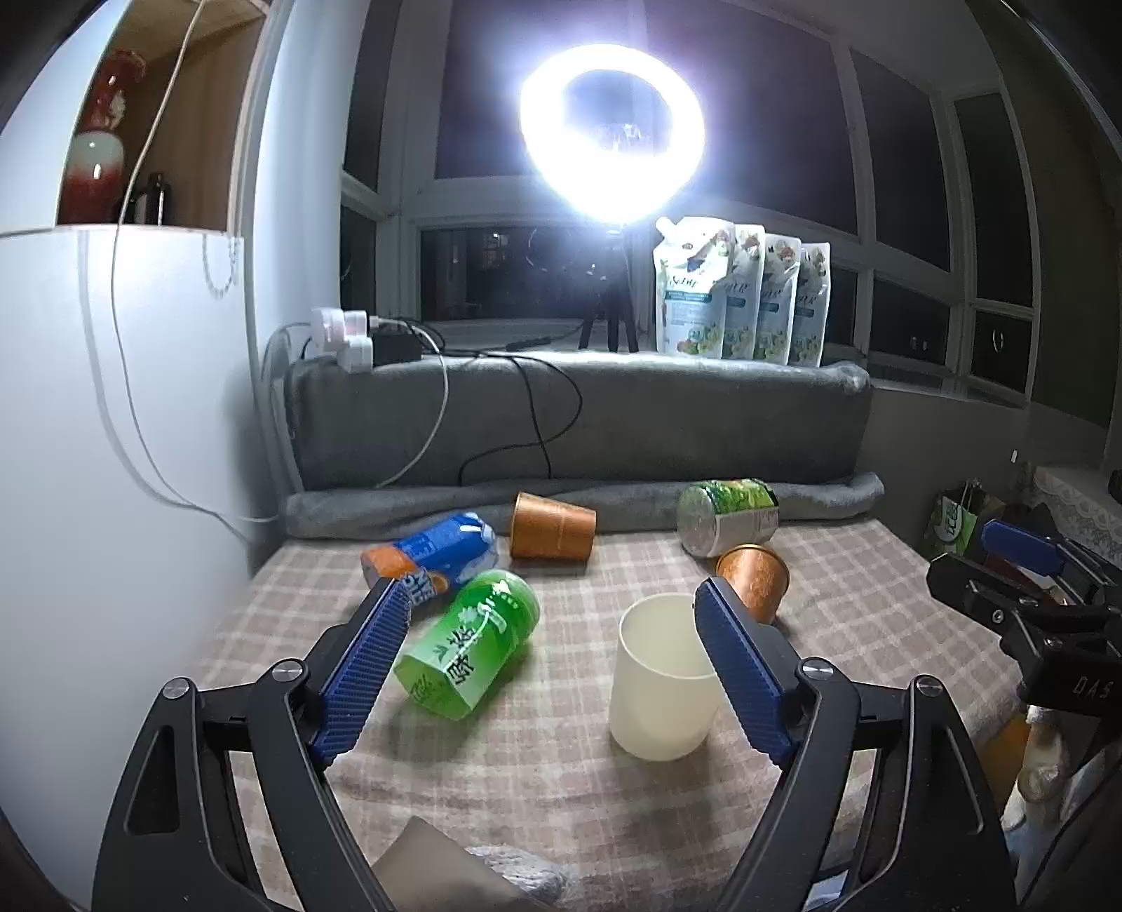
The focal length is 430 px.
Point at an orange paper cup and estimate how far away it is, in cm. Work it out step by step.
Pixel: (555, 530)
Endpoints: (511, 524), (594, 532)
Size in pixels = sqrt((594 - 511)^2 + (532 - 524)^2) = 83 px
Physical size: about 8.3 cm
Depth = focal length * physical size / size in pixels = 430 * 8.3 / 83 = 43.0 cm
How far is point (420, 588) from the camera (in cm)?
34.9
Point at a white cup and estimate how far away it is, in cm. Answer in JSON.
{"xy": [664, 685], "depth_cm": 19.7}
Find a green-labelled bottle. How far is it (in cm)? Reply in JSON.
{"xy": [454, 663], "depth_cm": 24.1}
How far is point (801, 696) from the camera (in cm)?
6.5
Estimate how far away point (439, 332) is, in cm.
118.4
